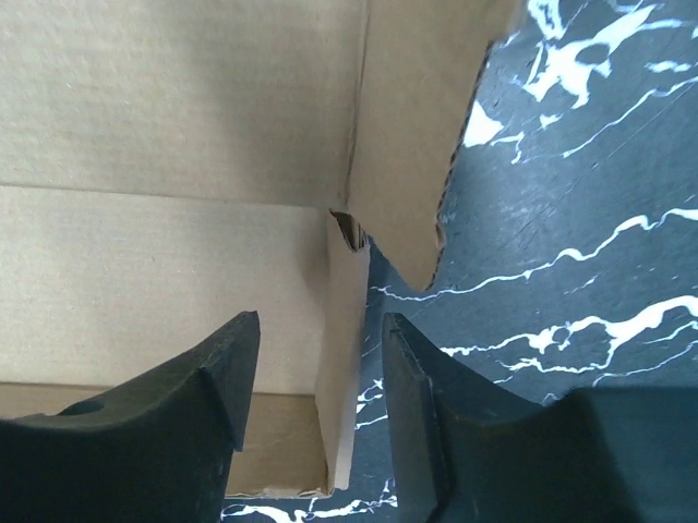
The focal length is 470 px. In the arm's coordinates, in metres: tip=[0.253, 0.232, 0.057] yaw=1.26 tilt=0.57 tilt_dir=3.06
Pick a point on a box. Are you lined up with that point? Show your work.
Box: pixel (146, 153)
Where the gripper would land: (331, 288)
Gap right in the picture ~ -0.035 m
Gap up in the picture ~ 0.054 m
Picture right, in the arm's axes = (cos(yaw), sin(yaw)) = (cos(1.26), sin(1.26)) = (0.306, 0.952)
Picture up, in the arm's axes = (-sin(yaw), cos(yaw)) = (-0.952, 0.306)
Move = gap right * picture right + gap up * picture up = -0.035 * (0.306, 0.952) + 0.054 * (-0.952, 0.306) = (-0.062, -0.017) m
New position = tip + move = (0.253, 0.232) + (-0.062, -0.017) = (0.191, 0.215) m
Length of the move = sqrt((-0.062)**2 + (-0.017)**2) = 0.064 m
Lined up (within 0.02 m)? 0.064 >= 0.02, so no
